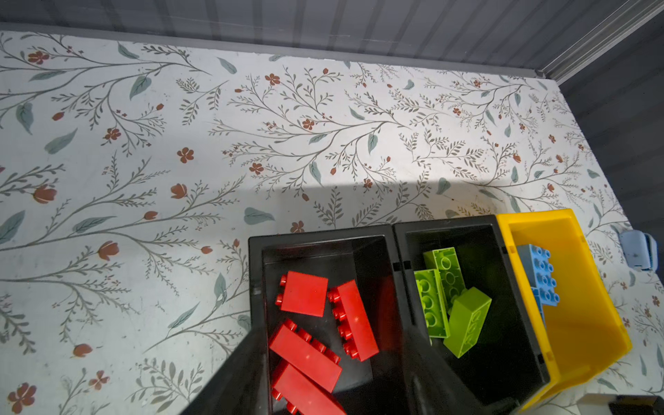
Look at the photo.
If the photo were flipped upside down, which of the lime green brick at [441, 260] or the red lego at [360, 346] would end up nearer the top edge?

the red lego

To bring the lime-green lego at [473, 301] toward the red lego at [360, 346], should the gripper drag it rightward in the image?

no

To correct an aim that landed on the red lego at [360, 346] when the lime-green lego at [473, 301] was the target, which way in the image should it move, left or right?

right

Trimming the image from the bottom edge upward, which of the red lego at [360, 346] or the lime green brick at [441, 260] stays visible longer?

the lime green brick

